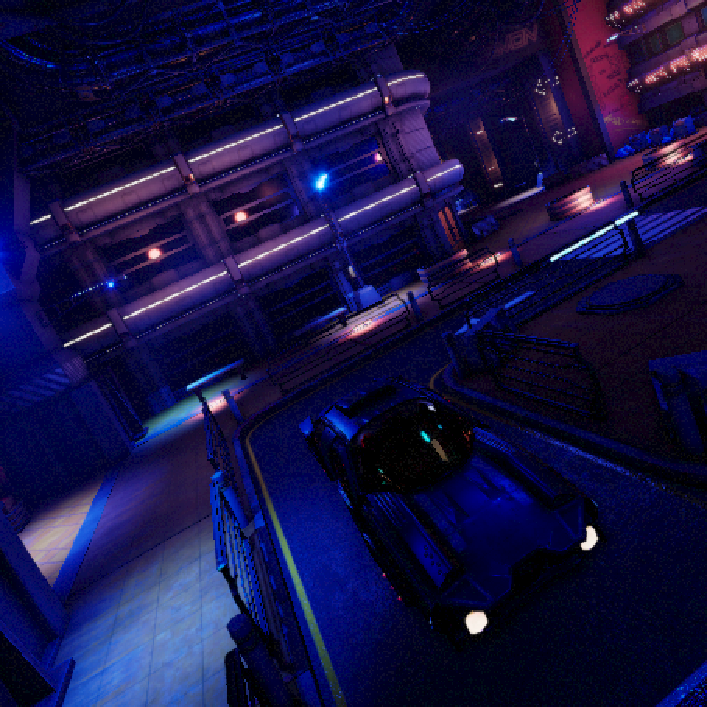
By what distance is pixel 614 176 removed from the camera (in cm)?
2822

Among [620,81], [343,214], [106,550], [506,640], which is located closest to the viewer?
[506,640]

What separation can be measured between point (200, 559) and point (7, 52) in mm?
13239

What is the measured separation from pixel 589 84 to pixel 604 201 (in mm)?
16597

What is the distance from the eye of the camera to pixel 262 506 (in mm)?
9863

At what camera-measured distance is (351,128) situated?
22193 mm

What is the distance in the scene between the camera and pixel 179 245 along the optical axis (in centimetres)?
2149

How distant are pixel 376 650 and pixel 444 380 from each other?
6397mm

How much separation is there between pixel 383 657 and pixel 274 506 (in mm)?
4520

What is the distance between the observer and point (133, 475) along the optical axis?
14.7m

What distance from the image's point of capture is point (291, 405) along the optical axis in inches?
592

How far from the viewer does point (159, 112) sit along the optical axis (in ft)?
56.7

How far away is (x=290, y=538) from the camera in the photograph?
27.6ft

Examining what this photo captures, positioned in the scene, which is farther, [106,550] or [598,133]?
[598,133]

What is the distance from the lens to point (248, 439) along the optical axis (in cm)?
1387

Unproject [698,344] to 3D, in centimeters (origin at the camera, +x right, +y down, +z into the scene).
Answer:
(552, -16, 804)

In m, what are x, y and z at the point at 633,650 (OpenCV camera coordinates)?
(2.39, 2.51, 4.48)

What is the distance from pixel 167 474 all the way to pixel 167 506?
7.40ft

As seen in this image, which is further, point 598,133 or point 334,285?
point 598,133

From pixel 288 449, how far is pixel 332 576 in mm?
5136

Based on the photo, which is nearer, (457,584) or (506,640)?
(457,584)

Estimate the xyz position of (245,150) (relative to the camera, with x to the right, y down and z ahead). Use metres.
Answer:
(-4.62, -8.71, 20.63)

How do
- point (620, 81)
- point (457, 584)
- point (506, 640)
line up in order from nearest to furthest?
point (457, 584), point (506, 640), point (620, 81)
